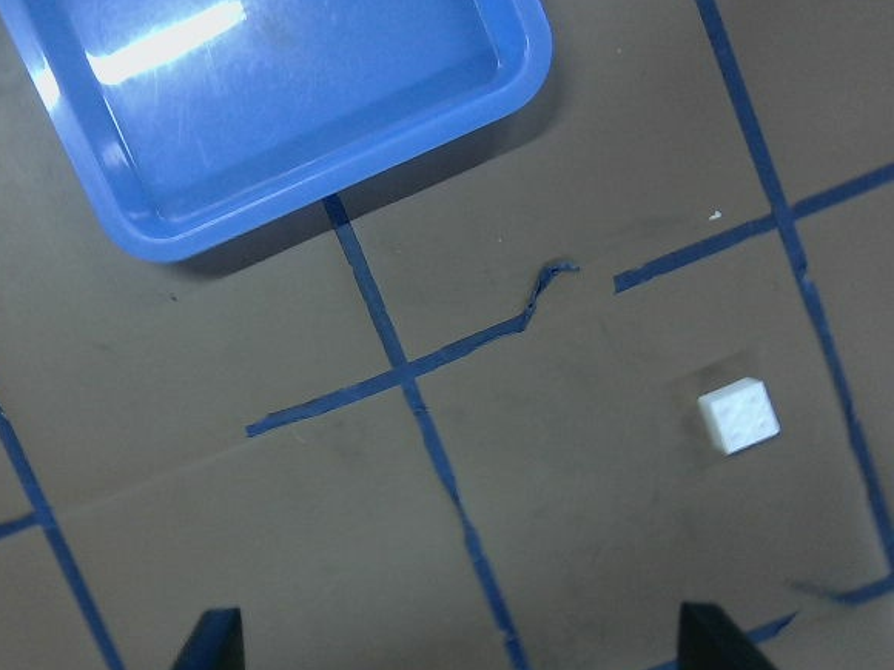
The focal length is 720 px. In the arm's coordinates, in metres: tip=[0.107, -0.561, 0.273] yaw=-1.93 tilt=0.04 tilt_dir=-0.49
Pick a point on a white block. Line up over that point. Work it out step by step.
White block: pixel (737, 412)
Where the gripper would land: (422, 429)
Gap right in the image: about 0.179 m
Gap up in the image: about 0.010 m
Image right, in the arm's axes = (cos(yaw), sin(yaw)) = (cos(-1.93), sin(-1.93)) = (-0.352, -0.936)
Image up, in the arm's axes = (-sin(yaw), cos(yaw)) = (0.936, -0.352)
Move = gap right * image right + gap up * image up = 0.179 * (-0.352, -0.936) + 0.010 * (0.936, -0.352) = (-0.054, -0.171) m
Goal = tip + move = (0.107, -0.561) + (-0.054, -0.171) = (0.053, -0.732) m
Length of the move = sqrt((-0.054)^2 + (-0.171)^2) = 0.179 m
Lined up already (within 0.02 m)? 0.179 >= 0.02, so no
